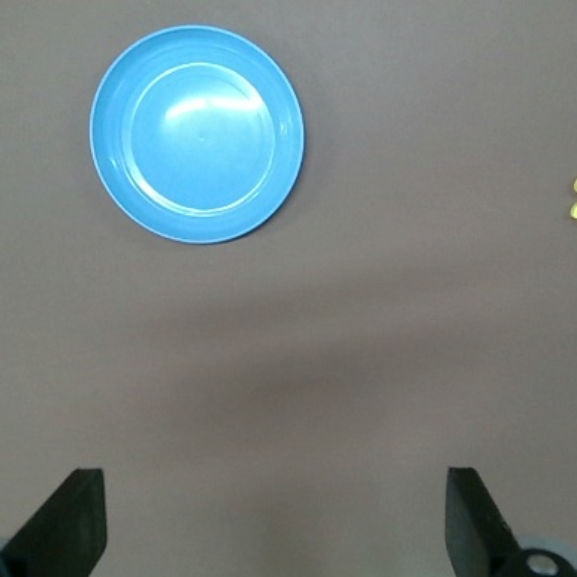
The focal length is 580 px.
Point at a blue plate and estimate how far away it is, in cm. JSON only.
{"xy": [195, 117], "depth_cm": 54.7}
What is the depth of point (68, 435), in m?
0.609
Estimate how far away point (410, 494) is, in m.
0.631
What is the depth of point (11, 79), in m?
0.542
